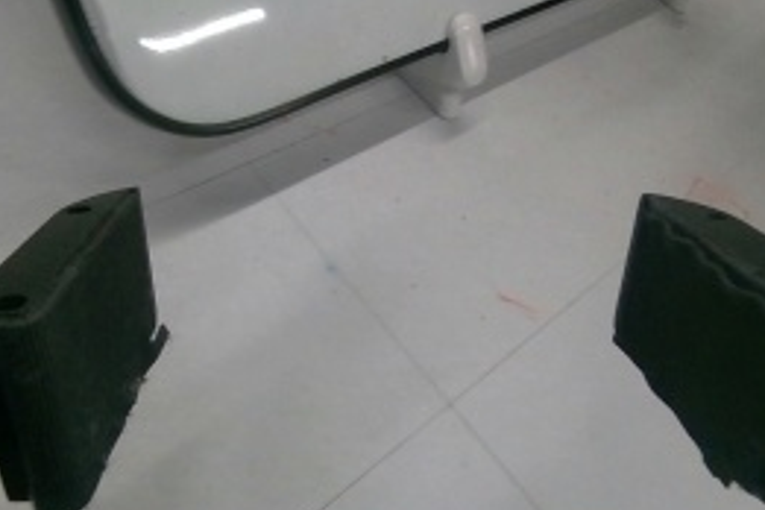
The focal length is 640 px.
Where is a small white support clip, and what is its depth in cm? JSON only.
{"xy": [446, 74], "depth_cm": 21.2}
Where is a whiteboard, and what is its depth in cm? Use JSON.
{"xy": [230, 27], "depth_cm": 15.6}
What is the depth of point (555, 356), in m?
0.186
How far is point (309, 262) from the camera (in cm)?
18.1
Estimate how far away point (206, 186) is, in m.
0.185
